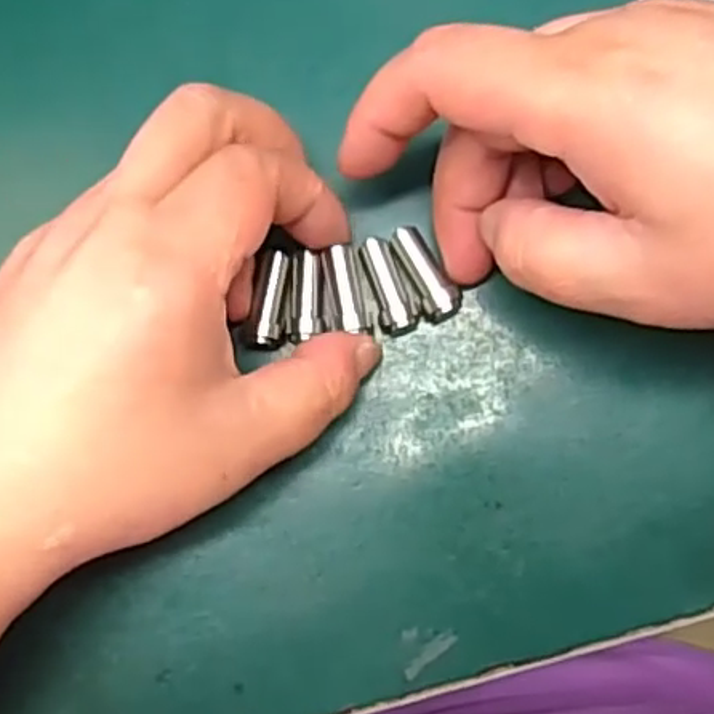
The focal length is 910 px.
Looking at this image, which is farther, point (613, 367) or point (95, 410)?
point (613, 367)

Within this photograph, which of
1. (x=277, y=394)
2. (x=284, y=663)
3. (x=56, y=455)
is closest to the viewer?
(x=56, y=455)

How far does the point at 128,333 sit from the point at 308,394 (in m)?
0.052

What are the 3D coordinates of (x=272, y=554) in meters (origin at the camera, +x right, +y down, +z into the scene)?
(-0.024, 0.055, 0.255)

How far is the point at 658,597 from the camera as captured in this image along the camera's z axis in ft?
0.823

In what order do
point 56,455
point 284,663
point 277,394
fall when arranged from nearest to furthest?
1. point 56,455
2. point 277,394
3. point 284,663

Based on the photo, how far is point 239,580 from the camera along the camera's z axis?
0.838ft

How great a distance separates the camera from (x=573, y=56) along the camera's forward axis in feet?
0.613

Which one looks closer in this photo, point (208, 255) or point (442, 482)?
point (208, 255)

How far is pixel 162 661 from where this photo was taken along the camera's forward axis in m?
0.254

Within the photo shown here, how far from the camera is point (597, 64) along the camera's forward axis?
0.184 m

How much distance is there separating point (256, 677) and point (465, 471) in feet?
0.262

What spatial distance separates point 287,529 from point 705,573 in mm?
111

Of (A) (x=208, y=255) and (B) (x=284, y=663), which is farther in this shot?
(B) (x=284, y=663)

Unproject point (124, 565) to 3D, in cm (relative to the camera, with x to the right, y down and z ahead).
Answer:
(-6.6, 5.9, 25.6)

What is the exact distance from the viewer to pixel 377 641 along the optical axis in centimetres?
25.2

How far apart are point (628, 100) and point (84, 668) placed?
20.3cm

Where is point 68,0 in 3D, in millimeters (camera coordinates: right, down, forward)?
(-90, -111, 273)

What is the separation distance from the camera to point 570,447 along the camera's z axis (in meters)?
0.254

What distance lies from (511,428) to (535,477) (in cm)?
1.5

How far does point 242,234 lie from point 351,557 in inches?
3.85

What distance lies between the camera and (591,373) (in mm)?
255

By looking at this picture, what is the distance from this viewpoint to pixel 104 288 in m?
0.197
